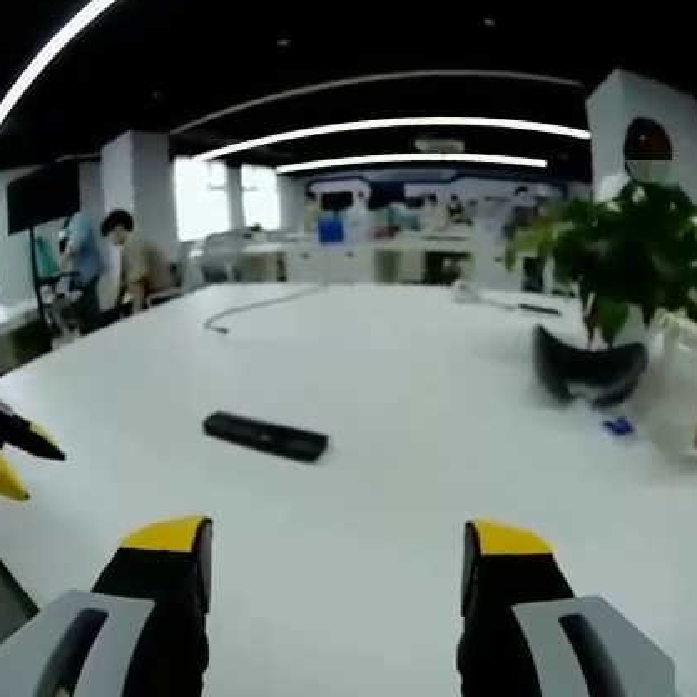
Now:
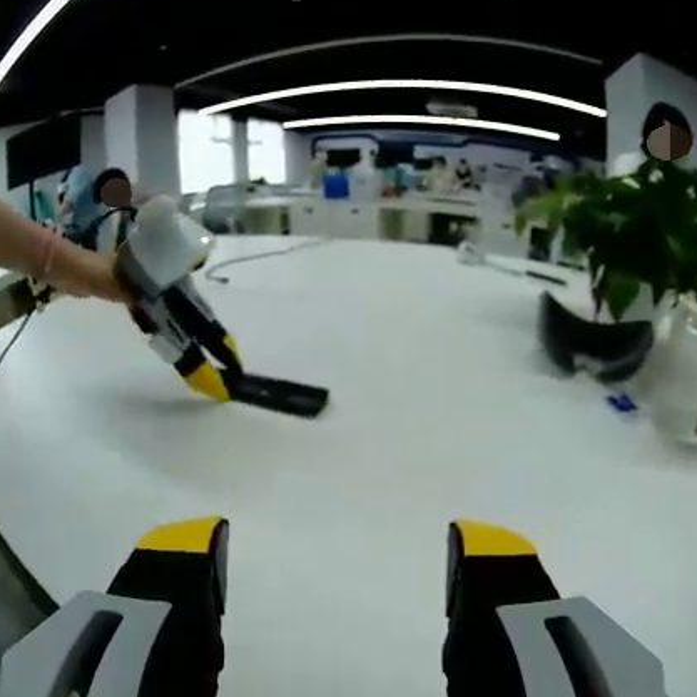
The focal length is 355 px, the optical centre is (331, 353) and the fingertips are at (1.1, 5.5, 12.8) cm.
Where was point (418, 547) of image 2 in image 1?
[418, 571]
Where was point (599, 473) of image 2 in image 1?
[598, 495]
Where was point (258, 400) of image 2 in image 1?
[259, 444]
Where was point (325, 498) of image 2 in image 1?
[326, 534]
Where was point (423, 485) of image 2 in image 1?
[422, 516]
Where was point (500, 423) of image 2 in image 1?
[499, 456]
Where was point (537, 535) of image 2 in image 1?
[551, 537]
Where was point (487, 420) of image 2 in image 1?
[485, 453]
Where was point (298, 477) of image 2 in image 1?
[300, 515]
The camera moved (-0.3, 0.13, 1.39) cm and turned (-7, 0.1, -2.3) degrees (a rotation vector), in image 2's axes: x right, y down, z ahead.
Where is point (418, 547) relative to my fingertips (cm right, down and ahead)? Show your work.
Match in image 1: (418, 571)
Lens distortion: too large to triangulate
Depth ~ 20.7 cm
Right of the camera ~ 5.8 cm
Down from the camera ~ 13.0 cm
From the fingertips = (right, down, depth) - fingertips = (5.8, 13.0, 20.7) - (1.1, 5.5, 12.8) = (4.7, 7.5, 7.9) cm
Is that point where the fingertips would close? no
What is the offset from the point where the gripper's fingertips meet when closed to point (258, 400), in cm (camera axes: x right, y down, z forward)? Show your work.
Match in image 1: (259, 444)
Lens distortion: small
With the camera's turn undone = (259, 444) rotated by (7, -0.1, 2.3) degrees = (257, 396)
Shift in y = 396 - 400 = -4 px, too small to triangulate
Depth ~ 34.9 cm
Right of the camera ~ -7.4 cm
Down from the camera ~ 4.7 cm
From the fingertips = (right, down, depth) - fingertips = (-7.4, 4.7, 34.9) - (1.1, 5.5, 12.8) = (-8.5, -0.8, 22.1) cm
Is that point where the fingertips would close? no
